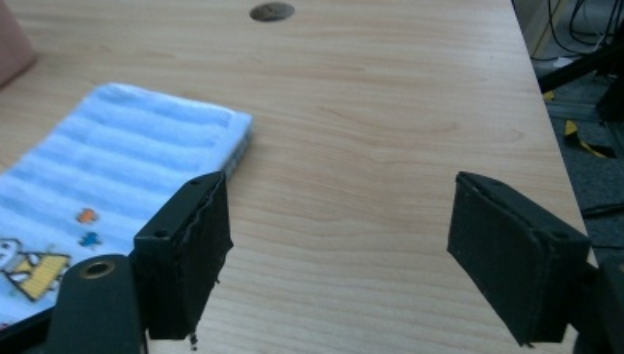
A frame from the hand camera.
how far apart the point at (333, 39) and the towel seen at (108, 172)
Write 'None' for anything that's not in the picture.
22.8 centimeters.
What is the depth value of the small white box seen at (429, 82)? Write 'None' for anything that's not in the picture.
None
